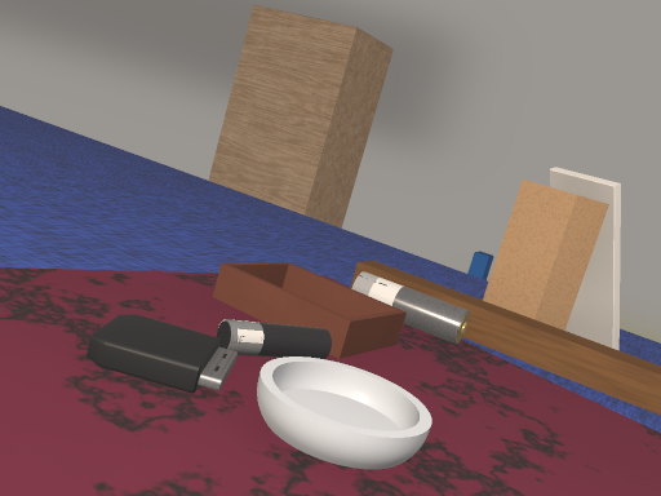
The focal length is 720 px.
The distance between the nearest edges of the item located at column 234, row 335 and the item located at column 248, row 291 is 0.01 m.
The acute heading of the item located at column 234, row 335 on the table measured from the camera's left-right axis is 32 deg.
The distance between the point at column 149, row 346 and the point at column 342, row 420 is 0.07 m.
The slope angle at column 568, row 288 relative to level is 90 deg.
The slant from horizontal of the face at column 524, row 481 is 0 deg.
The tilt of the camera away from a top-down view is 81 deg.
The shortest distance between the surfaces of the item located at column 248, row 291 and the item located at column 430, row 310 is 0.03 m.
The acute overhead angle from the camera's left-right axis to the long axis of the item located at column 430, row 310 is 26 deg.
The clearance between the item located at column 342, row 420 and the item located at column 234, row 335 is 0.03 m.
